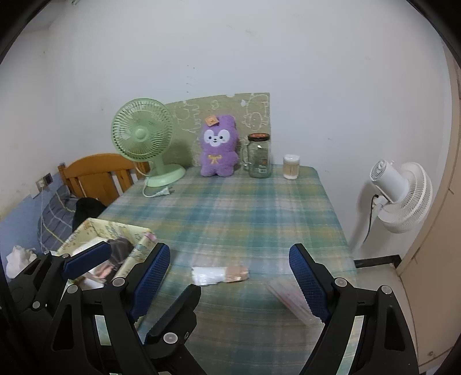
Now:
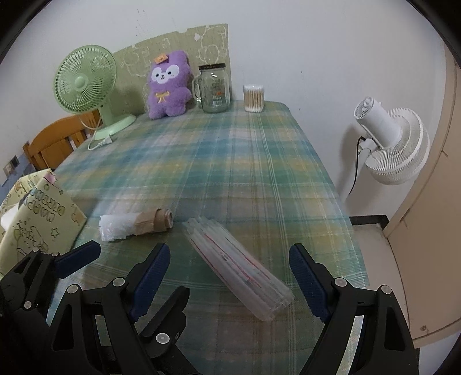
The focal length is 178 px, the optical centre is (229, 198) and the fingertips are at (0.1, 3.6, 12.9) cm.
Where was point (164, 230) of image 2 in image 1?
[244, 279]
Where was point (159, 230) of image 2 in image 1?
[241, 279]
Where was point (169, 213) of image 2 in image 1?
[248, 269]
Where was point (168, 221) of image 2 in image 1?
[247, 274]
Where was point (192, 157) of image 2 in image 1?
[252, 224]
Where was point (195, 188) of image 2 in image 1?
[259, 250]
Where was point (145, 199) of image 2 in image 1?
[223, 256]
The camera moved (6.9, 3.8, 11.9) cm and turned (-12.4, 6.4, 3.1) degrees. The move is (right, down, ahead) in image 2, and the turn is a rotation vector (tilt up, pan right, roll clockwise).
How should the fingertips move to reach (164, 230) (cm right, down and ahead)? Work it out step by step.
Match in image 1: (244, 279)
Lens distortion: too large to triangulate
Estimated depth ≈ 17.7 cm
Right of the camera ≈ -6.8 cm
Down from the camera ≈ 3.3 cm
Offset = (right, down, depth) − fingertips = (-6.8, 3.3, 17.7) − (0.1, 3.6, 12.9) = (-6.9, -0.3, 4.8) cm
Between the fingers? no
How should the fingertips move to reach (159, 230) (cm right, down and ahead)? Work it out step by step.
Match in image 1: (241, 279)
Lens distortion: too large to triangulate
Estimated depth ≈ 17.5 cm
Right of the camera ≈ -7.3 cm
Down from the camera ≈ 3.3 cm
Offset = (right, down, depth) − fingertips = (-7.3, 3.3, 17.5) − (0.1, 3.6, 12.9) = (-7.4, -0.3, 4.6) cm
Between the fingers? no
